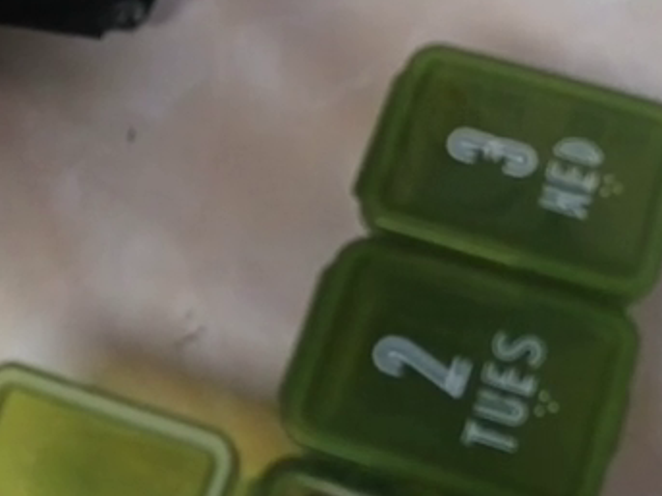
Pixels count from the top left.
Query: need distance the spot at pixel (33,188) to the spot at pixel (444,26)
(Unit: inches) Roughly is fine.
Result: Close to 3 in.
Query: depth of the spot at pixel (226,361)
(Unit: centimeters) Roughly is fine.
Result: Depth: 15 cm.
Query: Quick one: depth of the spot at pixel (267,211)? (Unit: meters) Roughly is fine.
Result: Maybe 0.16 m.
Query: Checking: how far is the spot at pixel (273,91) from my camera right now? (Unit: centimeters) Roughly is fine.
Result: About 16 cm.
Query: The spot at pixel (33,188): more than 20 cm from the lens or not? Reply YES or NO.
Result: NO.
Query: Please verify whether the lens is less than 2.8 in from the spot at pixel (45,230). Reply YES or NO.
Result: NO.
